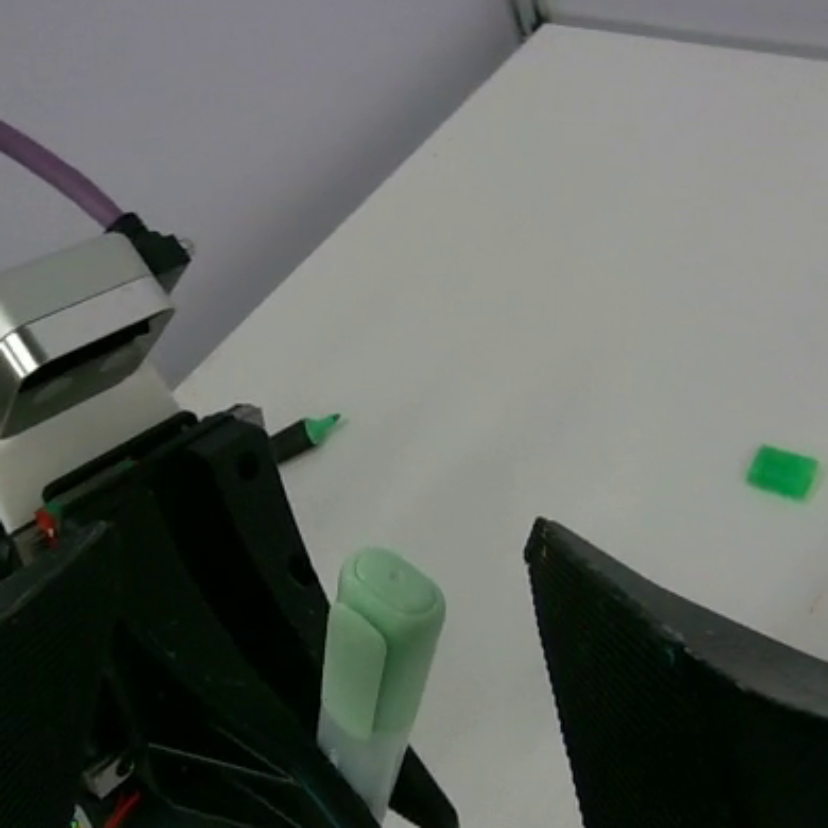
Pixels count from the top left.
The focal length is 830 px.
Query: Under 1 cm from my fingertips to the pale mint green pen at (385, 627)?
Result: no
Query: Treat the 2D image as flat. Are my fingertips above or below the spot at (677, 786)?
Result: above
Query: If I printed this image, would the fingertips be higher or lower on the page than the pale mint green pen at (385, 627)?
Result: higher
